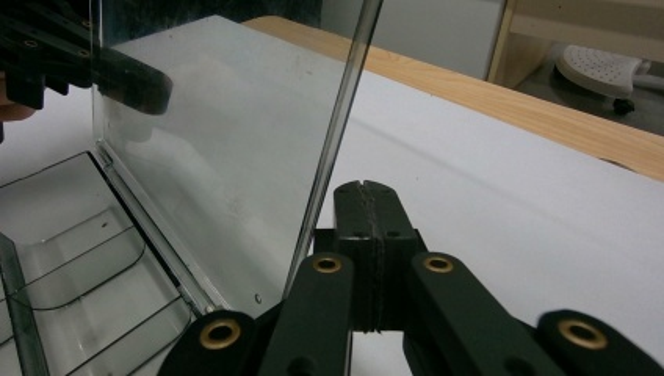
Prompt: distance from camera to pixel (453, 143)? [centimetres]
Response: It's about 26.0 centimetres away.

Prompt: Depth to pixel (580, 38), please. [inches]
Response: Looks like 41.9 inches.

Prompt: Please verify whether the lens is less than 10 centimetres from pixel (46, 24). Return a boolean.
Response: false

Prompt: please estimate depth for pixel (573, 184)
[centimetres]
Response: Depth: 22.0 centimetres.

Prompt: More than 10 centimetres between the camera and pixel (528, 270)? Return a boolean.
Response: true

